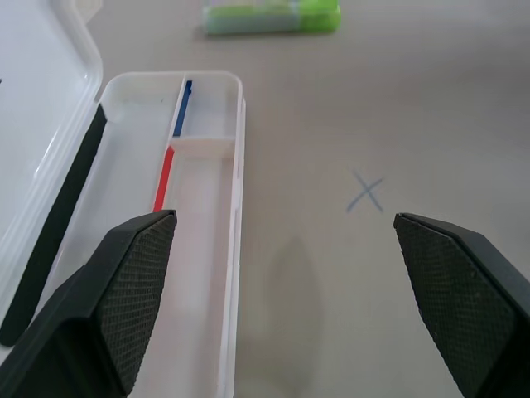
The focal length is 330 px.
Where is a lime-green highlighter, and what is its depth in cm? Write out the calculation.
Position in the image: (227, 16)
Edges: (204, 17), (340, 17)
Span in the image = 340 - 204 = 136 px
True span ≈ 11.6 cm
Distance = focal length * true span / span in the image = 330 * 11.6 / 136 = 28.1 cm
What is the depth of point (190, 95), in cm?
22.0
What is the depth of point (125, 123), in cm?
21.2
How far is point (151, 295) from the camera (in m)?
0.081
